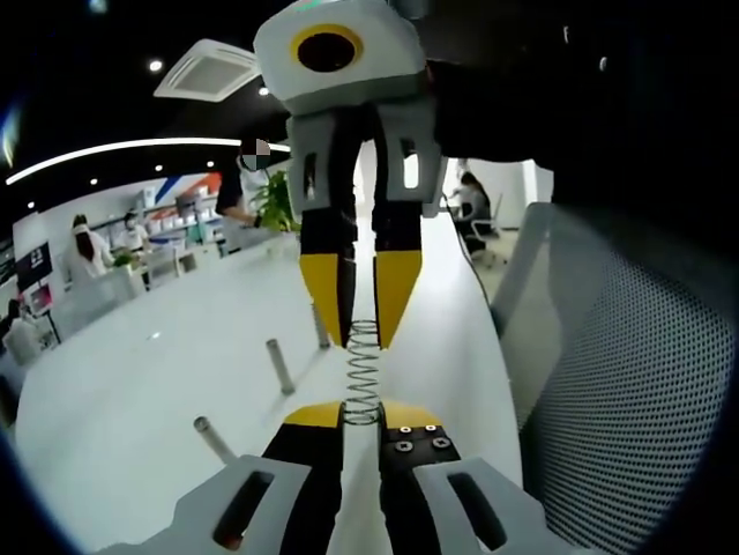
Query: Can you measure the spot at pixel (446,303) to the spot at pixel (255,116), in centimetres?
Result: From the spot at pixel (446,303) to the spot at pixel (255,116) it is 418.9 centimeters.
Query: Tell me if the spot at pixel (402,386) is farther away than the spot at pixel (255,116).
Result: No.
Query: For this image, determine the depth of the spot at pixel (446,303). I need it in centimetres.
Result: The distance from the camera to the spot at pixel (446,303) comes out to 36.7 centimeters.
Query: Estimate depth: the spot at pixel (310,345). I need it in centimetres.
Result: The camera is separated from the spot at pixel (310,345) by 30.0 centimeters.
Query: depth of the spot at pixel (418,441)
I need it in centimetres.
Result: The z-distance from the camera to the spot at pixel (418,441) is 7.0 centimeters.
Query: Which is closest to the camera between the spot at pixel (295,169) and the spot at pixel (483,219)?
Result: For the spot at pixel (295,169) versus the spot at pixel (483,219), closer to the camera is the spot at pixel (295,169).
